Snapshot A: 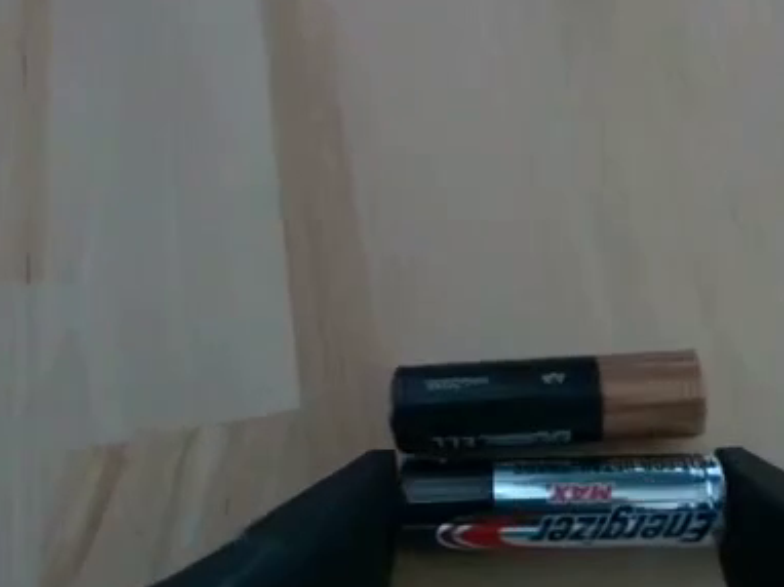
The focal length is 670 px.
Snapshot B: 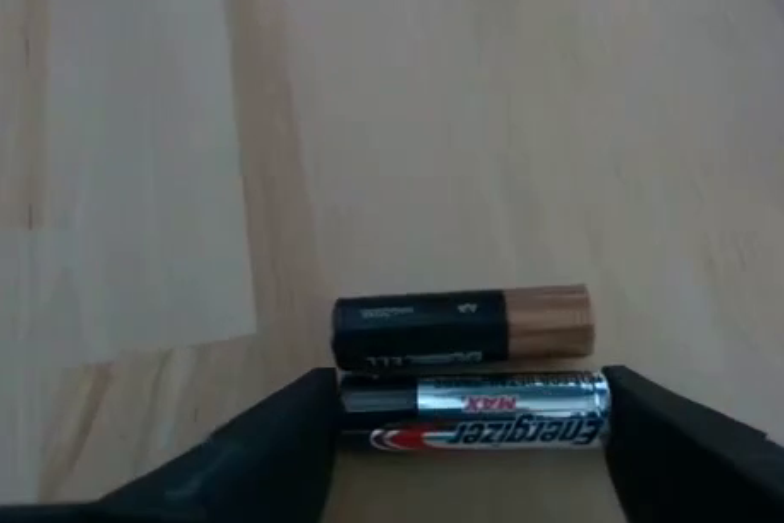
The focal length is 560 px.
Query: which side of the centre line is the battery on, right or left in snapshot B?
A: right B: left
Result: A
